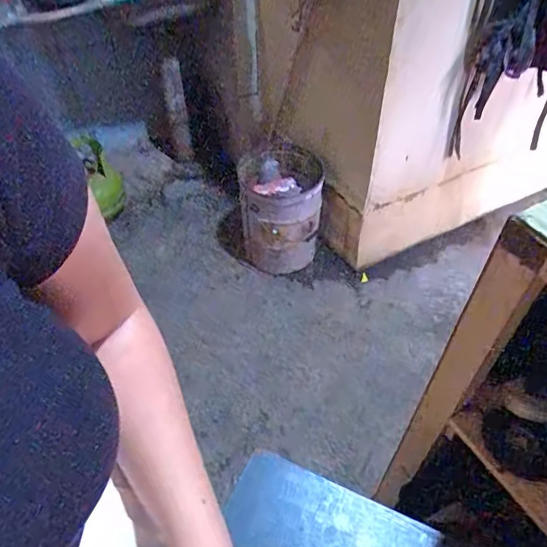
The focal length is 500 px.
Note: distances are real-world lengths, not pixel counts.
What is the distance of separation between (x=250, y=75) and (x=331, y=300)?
766mm

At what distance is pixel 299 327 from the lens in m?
1.566

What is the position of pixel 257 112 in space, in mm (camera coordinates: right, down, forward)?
(-52, -530, 1642)

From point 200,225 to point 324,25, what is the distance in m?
0.868

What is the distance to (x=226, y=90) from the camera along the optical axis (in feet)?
5.462

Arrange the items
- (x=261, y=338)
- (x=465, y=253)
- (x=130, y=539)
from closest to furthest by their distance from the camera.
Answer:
(x=130, y=539) → (x=261, y=338) → (x=465, y=253)

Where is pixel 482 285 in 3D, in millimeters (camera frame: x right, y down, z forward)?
(215, 12, 514)

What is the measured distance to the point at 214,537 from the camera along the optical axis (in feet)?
1.200

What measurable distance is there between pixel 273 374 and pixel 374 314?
37.6cm

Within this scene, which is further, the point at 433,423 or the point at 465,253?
the point at 465,253

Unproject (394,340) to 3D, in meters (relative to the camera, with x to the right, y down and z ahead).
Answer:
(0.375, 0.207, 1.542)

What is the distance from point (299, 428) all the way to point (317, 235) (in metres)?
0.602

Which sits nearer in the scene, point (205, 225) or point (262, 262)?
point (262, 262)

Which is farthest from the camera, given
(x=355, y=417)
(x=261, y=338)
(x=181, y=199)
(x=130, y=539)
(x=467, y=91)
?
(x=181, y=199)

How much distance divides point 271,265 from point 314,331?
26.5 centimetres

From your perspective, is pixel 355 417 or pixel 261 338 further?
pixel 261 338

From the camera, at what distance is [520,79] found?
126.6 cm

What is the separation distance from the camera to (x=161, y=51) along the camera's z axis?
1.733 m

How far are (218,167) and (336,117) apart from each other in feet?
1.836

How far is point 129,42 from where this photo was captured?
1770mm

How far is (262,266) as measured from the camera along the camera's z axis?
165.9 centimetres

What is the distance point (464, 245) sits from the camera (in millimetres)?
1738

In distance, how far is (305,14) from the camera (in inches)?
52.32
